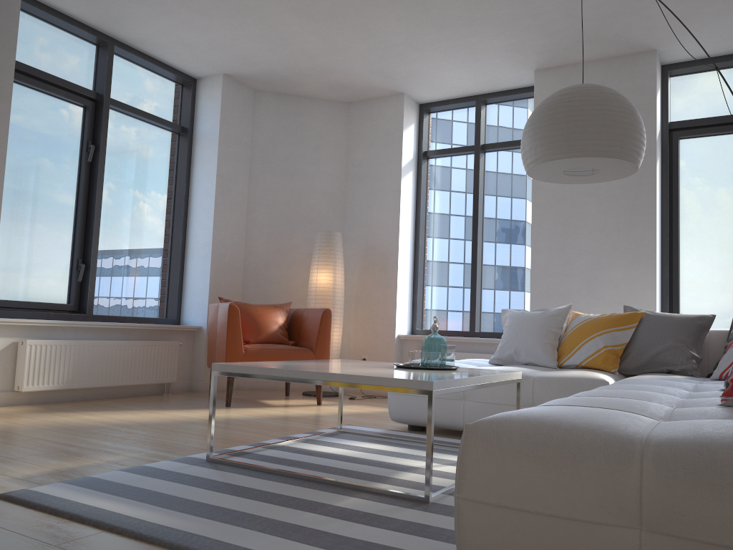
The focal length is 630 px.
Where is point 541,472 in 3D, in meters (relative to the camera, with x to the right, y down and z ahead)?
(0.39, 0.44, 1.41)

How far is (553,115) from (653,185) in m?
2.50

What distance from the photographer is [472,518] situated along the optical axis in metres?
1.48

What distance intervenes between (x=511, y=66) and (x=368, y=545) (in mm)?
4797

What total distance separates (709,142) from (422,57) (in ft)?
8.25

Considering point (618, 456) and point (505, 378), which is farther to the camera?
point (505, 378)

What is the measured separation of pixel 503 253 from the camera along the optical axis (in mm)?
6136

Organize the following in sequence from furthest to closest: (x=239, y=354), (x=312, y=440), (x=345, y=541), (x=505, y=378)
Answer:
1. (x=239, y=354)
2. (x=312, y=440)
3. (x=505, y=378)
4. (x=345, y=541)

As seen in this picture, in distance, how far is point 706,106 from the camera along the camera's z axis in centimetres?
536

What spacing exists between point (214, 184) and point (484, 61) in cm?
269

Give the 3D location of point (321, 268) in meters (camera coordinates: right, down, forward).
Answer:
(-0.43, -0.06, 5.95)

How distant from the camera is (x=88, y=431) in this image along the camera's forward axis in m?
3.52

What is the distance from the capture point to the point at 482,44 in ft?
17.1

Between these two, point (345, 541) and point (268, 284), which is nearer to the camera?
point (345, 541)

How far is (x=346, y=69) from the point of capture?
581 cm

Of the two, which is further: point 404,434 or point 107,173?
point 107,173

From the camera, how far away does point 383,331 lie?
6.19m

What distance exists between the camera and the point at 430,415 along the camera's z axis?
7.55 ft

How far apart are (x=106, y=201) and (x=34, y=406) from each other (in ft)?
6.09

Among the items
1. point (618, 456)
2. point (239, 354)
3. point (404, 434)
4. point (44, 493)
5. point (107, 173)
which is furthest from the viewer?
point (107, 173)

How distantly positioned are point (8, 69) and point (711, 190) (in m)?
5.41

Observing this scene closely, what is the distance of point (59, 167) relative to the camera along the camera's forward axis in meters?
5.08

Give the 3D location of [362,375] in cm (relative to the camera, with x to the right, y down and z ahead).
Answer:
(-2, 39, 246)
